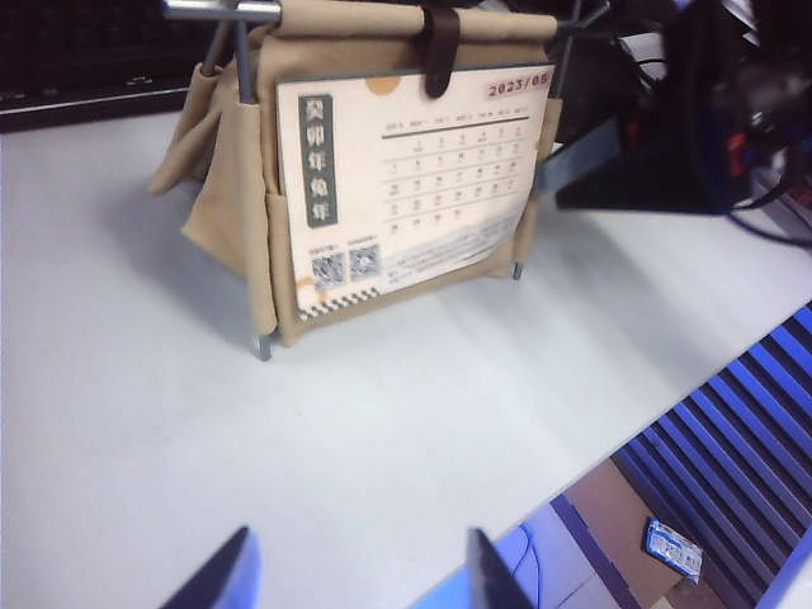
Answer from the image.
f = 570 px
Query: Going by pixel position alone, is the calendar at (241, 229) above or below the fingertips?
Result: Above.
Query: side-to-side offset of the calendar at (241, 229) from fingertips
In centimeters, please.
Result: Left: 6.9 cm.
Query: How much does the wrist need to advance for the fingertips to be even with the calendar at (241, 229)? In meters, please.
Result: Roughly 0.173 m.
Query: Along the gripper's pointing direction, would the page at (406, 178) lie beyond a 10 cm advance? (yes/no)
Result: Yes.
